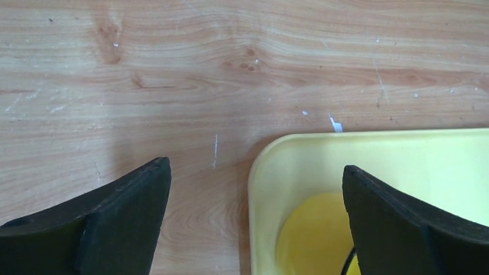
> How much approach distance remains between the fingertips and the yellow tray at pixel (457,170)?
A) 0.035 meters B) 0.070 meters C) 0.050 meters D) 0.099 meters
B) 0.070 meters
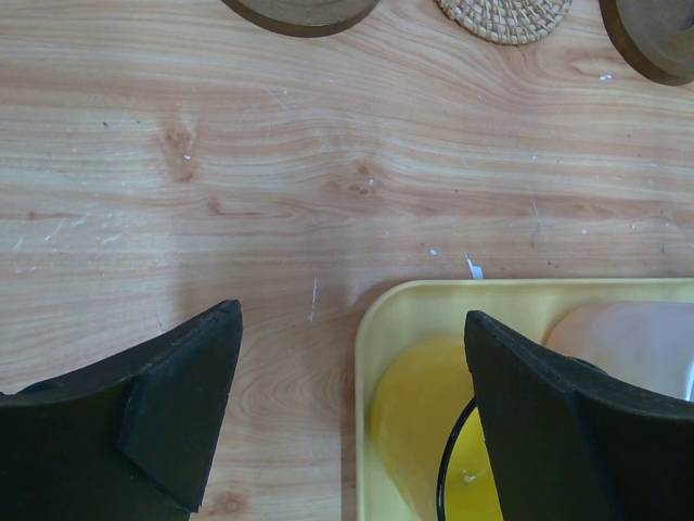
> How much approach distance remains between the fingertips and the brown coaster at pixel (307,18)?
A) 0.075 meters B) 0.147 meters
B) 0.147 meters
